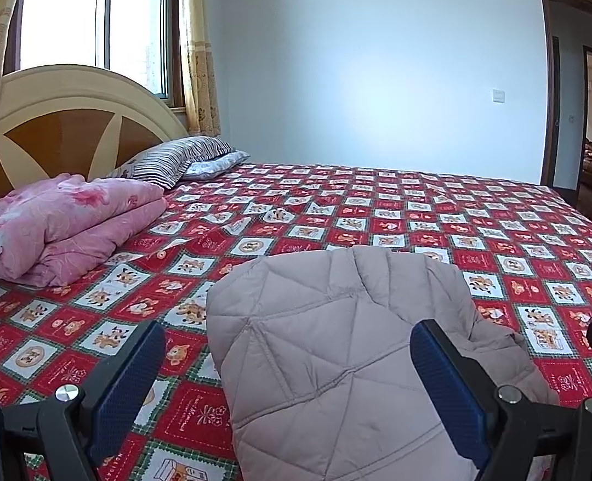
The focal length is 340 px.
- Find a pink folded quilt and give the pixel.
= x=58, y=229
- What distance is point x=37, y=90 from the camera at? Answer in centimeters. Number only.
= 83.5
